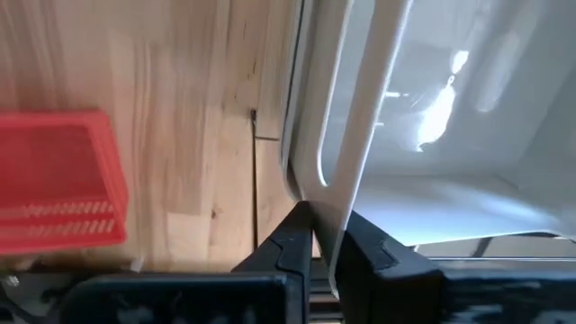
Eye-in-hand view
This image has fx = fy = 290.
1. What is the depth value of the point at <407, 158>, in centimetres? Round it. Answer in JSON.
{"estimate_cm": 29}
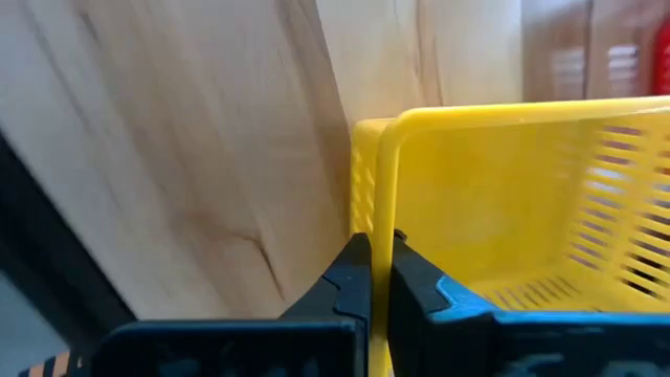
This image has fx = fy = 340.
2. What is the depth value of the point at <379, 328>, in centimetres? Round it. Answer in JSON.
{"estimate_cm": 9}
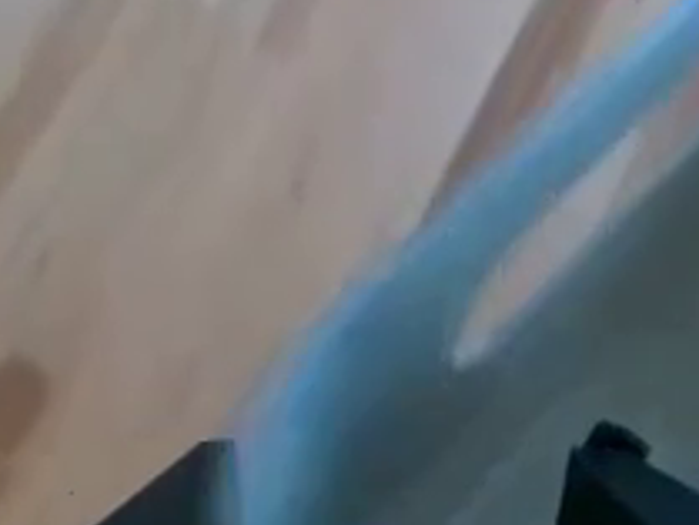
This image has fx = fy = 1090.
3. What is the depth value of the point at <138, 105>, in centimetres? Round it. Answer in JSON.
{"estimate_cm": 25}
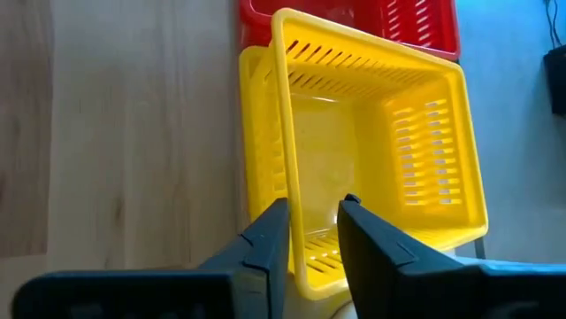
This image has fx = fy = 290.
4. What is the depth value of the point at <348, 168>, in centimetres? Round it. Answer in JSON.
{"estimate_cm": 27}
